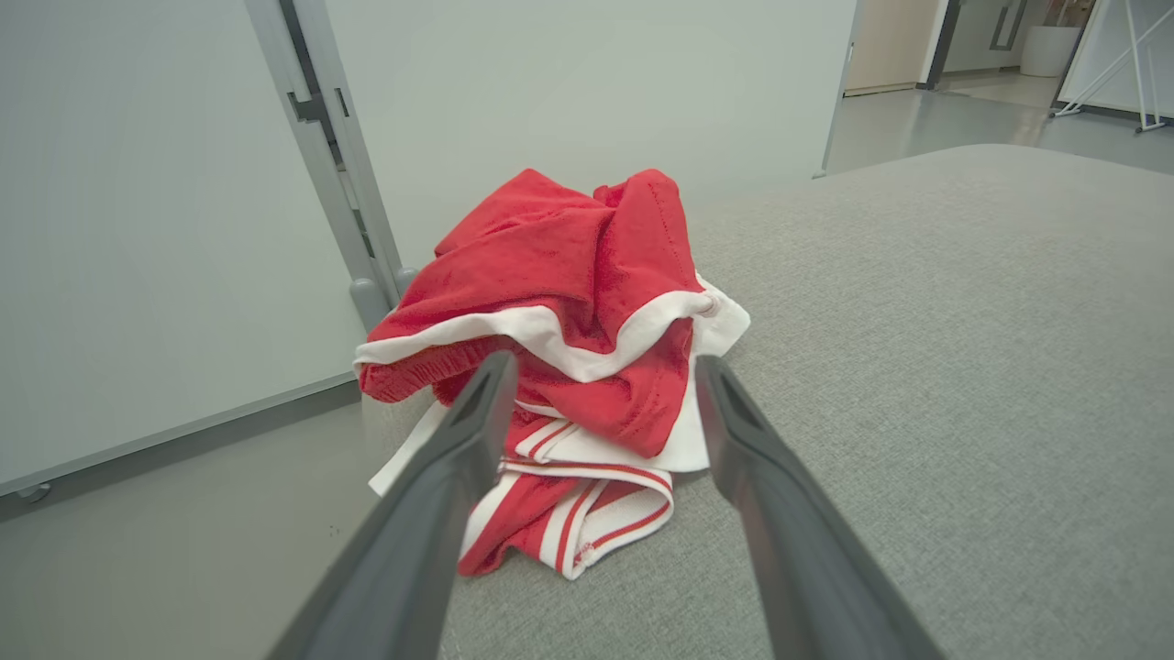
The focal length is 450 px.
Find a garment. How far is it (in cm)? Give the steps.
Position in the image: (560, 282)
Edges: (474, 209), (652, 531)
Span in pixels = sqrt((652 - 474)**2 + (531 - 209)**2) = 368 px
Actual span ~ 18.4 cm
Distance from the camera = focal length * actual span / span in pixels = 450 * 18.4 / 368 = 22.5 cm
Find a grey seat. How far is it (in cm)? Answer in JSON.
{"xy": [947, 278], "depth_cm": 35.4}
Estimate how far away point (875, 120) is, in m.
2.441
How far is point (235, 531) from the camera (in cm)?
60.6
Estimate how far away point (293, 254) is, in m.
0.644
